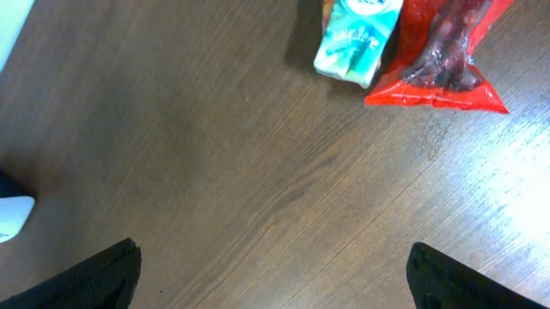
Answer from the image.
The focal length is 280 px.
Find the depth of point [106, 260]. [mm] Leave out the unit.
77

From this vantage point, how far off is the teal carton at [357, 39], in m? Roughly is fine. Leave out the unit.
0.23

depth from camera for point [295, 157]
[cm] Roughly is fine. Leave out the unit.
31

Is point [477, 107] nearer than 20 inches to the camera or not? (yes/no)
yes

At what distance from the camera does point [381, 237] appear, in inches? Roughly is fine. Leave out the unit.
12

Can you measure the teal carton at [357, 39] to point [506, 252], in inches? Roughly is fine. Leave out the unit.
10

